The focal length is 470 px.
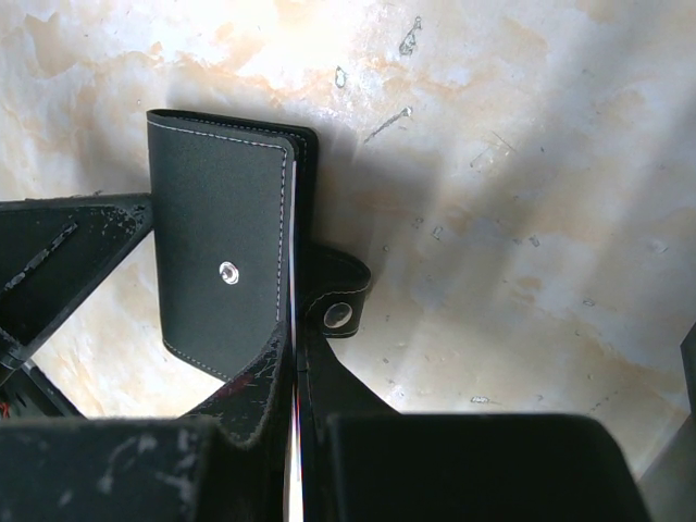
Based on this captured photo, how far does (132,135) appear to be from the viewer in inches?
8.18

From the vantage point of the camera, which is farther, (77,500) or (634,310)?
(634,310)

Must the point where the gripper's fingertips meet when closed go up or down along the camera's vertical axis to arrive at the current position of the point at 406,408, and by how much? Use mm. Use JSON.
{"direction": "down", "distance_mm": 34}

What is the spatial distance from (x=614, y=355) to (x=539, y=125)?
0.067 meters

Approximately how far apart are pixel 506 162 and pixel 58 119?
0.223 metres

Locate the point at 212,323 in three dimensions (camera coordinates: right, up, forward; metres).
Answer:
(-0.057, -0.026, 0.194)

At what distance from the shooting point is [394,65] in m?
0.141

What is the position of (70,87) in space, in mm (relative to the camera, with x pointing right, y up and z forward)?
(-137, 85, 220)

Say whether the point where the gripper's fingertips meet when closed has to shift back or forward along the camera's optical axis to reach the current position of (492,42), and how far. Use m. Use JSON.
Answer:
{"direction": "back", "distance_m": 0.021}

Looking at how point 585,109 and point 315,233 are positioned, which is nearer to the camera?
point 585,109

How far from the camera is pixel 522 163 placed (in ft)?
0.434

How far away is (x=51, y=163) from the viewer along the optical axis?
248 mm

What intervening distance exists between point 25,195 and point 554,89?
11.50 inches

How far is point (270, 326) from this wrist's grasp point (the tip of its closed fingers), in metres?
0.031

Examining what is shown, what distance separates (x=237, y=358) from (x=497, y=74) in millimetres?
140

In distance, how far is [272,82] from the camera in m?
0.163

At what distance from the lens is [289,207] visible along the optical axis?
154mm

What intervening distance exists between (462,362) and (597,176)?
7.1cm

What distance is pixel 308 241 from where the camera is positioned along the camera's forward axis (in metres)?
0.169

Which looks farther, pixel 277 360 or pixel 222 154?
pixel 222 154

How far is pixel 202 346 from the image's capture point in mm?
203

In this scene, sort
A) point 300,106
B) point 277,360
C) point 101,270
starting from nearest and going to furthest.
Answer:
point 277,360, point 300,106, point 101,270

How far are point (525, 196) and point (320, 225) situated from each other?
0.231 feet

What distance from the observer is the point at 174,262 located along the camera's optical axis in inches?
7.69

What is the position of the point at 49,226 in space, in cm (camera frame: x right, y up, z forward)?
(-11.9, 1.4, 17.8)

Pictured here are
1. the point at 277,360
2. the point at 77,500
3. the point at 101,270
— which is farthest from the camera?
the point at 101,270

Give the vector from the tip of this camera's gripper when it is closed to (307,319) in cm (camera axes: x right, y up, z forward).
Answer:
(0.1, 0.2, 1.0)
